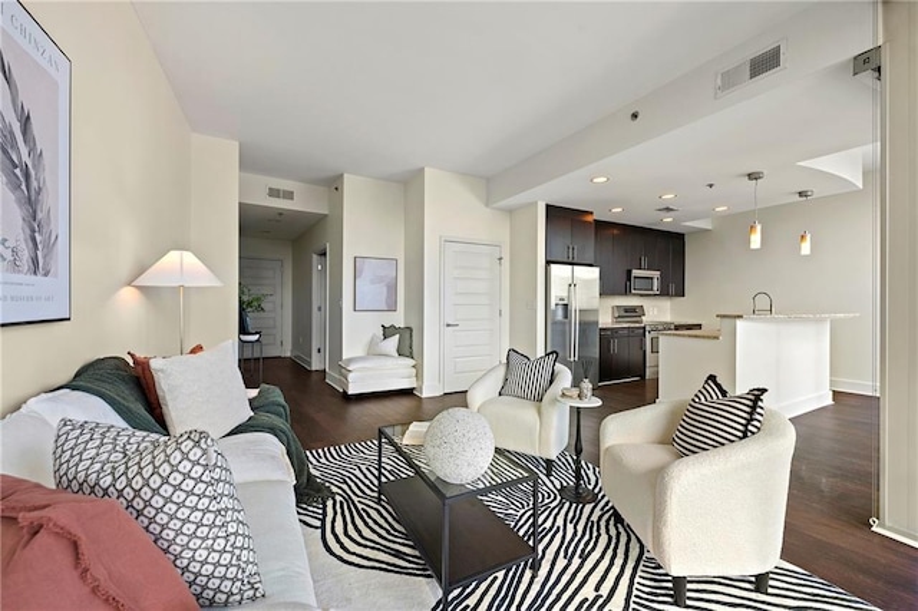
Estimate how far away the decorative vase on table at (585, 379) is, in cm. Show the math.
Endpoints: (586, 360), (585, 401)
Real span ≈ 24.5 cm
Apparent span = sqrt((586 - 585)^2 + (401 - 360)^2) = 41 px
Focal length ≈ 390 px
Depth = focal length * real span / apparent span = 390 * 24.5 / 41 = 233.0 cm
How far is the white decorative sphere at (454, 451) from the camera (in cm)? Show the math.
Endpoints: (458, 407), (459, 485)
Real span ≈ 31.7 cm
Apparent span = sqrt((459 - 458)^2 + (485 - 407)^2) = 78 px
Depth = focal length * real span / apparent span = 390 * 31.7 / 78 = 158.5 cm
